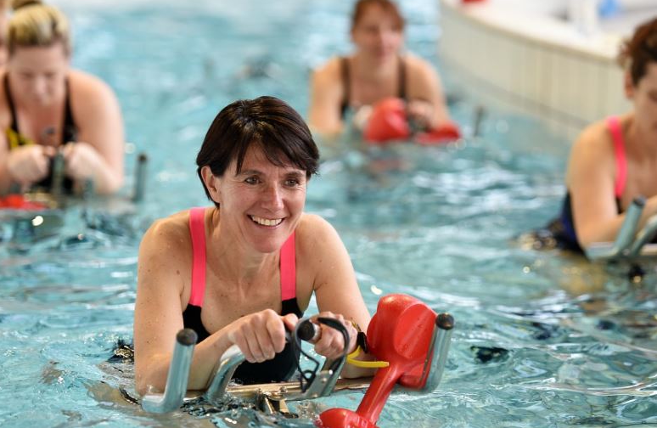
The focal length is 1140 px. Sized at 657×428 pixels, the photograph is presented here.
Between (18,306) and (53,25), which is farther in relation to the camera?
(53,25)

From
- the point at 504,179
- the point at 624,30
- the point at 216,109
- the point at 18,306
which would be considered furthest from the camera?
the point at 624,30

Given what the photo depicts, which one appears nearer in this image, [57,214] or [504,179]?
[57,214]

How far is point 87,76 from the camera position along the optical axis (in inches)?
202

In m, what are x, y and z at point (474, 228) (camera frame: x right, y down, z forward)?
(0.66, 0.06, 5.14)

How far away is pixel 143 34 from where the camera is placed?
35.1 feet

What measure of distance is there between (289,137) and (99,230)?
229 cm

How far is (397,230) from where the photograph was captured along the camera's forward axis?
5.06 m

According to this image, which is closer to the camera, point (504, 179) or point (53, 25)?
point (53, 25)

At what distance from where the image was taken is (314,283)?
289cm

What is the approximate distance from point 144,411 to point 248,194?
0.59 metres

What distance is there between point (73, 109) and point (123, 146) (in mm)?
307

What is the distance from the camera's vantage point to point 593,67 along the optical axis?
252 inches

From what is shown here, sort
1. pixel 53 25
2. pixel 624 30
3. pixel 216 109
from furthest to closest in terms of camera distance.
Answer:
pixel 624 30
pixel 216 109
pixel 53 25

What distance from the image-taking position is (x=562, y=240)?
14.9 feet

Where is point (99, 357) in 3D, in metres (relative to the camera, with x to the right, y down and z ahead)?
(-0.65, 0.41, 3.23)

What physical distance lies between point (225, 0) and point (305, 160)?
10.7 meters

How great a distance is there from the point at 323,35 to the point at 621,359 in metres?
8.07

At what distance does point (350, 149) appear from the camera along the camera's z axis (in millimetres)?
6303

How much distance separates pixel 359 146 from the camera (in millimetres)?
6299

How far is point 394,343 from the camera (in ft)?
8.29

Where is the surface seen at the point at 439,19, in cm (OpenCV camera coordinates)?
(99, -174, 1017)

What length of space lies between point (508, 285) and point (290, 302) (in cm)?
155
